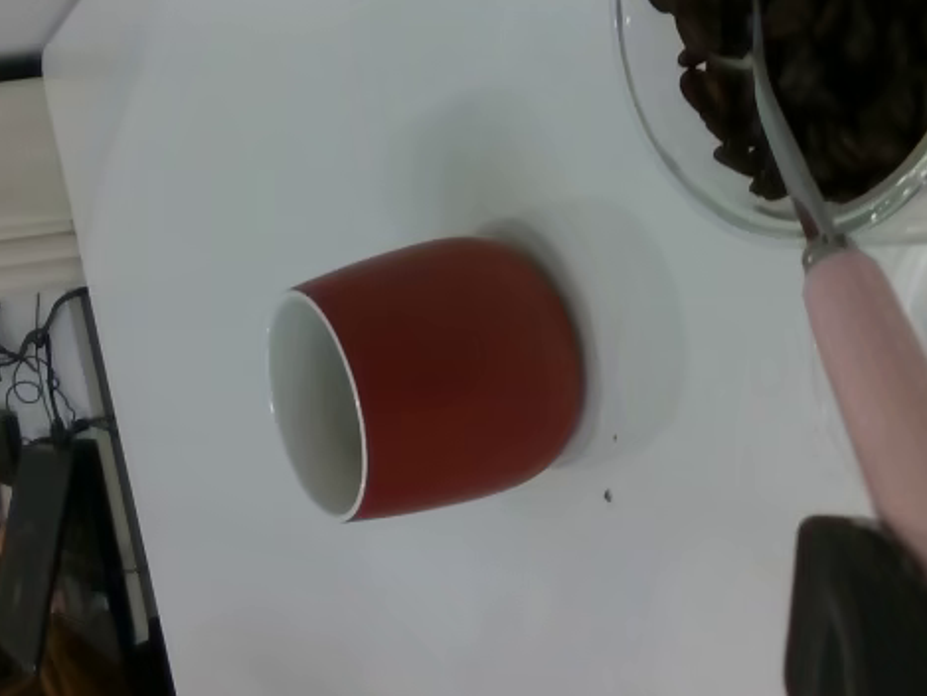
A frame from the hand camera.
**Question:** Does the red cup measure wider than 0.2m across?
**Answer:** no

